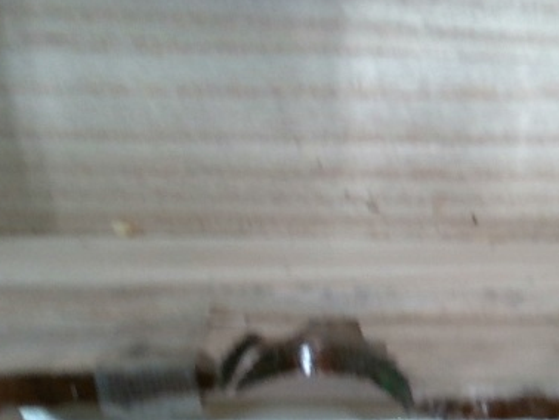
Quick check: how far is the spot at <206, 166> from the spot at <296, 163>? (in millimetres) 27 mm
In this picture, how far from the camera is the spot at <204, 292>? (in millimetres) 148 mm
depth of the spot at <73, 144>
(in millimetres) 176 mm
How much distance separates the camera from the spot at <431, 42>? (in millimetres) 164 mm
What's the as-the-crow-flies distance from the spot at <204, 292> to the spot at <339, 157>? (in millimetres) 58 mm
